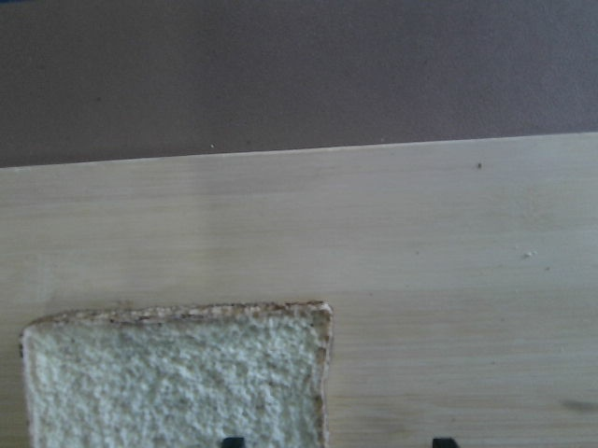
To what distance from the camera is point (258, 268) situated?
16.4cm

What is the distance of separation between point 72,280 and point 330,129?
118mm

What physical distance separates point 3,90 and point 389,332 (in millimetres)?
191

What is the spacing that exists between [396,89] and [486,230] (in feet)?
0.219

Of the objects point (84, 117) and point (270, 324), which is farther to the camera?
point (84, 117)

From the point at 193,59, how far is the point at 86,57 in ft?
0.154

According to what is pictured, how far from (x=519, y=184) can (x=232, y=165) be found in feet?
0.356

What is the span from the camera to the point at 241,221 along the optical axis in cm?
16.6

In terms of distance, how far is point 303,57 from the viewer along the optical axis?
0.589ft

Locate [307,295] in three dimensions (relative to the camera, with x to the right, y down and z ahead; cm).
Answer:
(0.3, 2.8, 16.4)

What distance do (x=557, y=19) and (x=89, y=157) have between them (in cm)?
20.1

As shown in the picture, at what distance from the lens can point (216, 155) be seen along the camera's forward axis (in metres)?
0.169

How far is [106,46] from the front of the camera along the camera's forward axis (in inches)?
7.26

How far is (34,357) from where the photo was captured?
0.160 m

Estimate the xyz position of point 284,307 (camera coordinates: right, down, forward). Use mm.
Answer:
(-6, 31, 158)

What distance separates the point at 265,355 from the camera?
0.157 meters

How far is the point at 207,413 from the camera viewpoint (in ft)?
0.514

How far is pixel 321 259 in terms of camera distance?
0.536 ft

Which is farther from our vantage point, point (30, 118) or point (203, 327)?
point (30, 118)

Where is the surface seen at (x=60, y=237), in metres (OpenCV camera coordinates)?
(-0.094, 0.006, 0.169)
